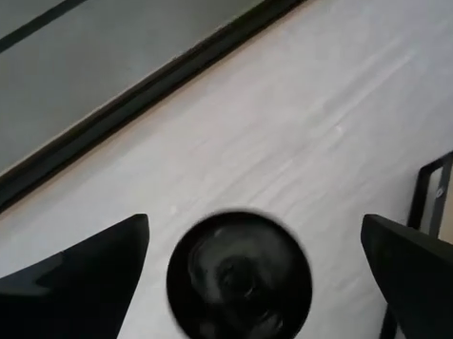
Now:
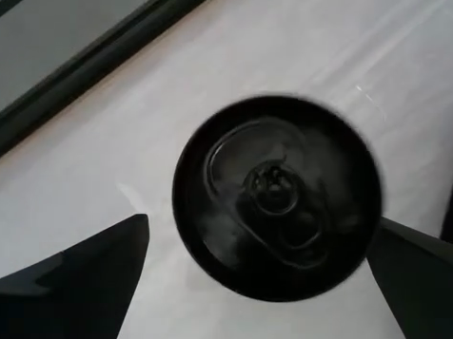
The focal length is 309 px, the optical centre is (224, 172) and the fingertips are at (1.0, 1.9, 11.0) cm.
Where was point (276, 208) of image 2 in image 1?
[239, 292]
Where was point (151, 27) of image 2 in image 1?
[153, 95]
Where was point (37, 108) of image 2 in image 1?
[40, 169]
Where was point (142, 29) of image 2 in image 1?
[143, 99]
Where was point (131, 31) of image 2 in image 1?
[134, 101]
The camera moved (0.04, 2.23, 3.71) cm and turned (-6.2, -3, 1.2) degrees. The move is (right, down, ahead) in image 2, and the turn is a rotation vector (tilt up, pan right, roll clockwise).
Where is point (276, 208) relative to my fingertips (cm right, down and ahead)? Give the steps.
Same point in image 1: (239, 292)
Lens distortion: small
With the camera's turn undone = (239, 292) rotated by (6.2, 3, -1.2) degrees = (257, 255)
Parallax in y = 255 - 208 = 47 px
Pixels from centre = 255 - 172 = 83 px
Depth = (focal length × move down - pixels from centre × move ahead) / parallax = (309 × 2.23 - 83 × 3.71) / 47 = (689.07 - 307.93) / 47 = 381.14 / 47 = 8.1 cm
Right of the camera = (x - centre x) × depth / focal length = (276 - 224) × 8.1 / 309 = 1.4 cm
Down from the camera = (y - centre y) × depth / focal length = (208 - 172) × 8.1 / 309 = 0.9 cm
From the fingertips = (right, down, depth) - fingertips = (1.4, 0.9, 8.1) - (1.0, 1.9, 11.0) = (0.4, -1.0, -2.9) cm
Would the fingertips close on that exact spot? no
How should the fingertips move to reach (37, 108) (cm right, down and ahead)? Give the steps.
Same point in image 1: (40, 169)
Lens distortion: small
With the camera's turn undone = (40, 169) rotated by (6.2, 3, -1.2) degrees = (60, 140)
Parallax in y = 140 - 108 = 32 px
Pixels from centre = 140 - 172 = -32 px
Depth = (focal length × move down - pixels from centre × move ahead) / parallax = (309 × 2.23 - (-32) × 3.71) / 32 = (689.07 - (-118.72)) / 32 = 807.79 / 32 = 25.2 cm
Right of the camera ≈ -15.4 cm
Down from the camera ≈ -5.3 cm
From the fingertips = (right, down, depth) - fingertips = (-15.4, -5.3, 25.2) - (1.0, 1.9, 11.0) = (-16.4, -7.2, 14.2) cm
Would the fingertips close on that exact spot? no
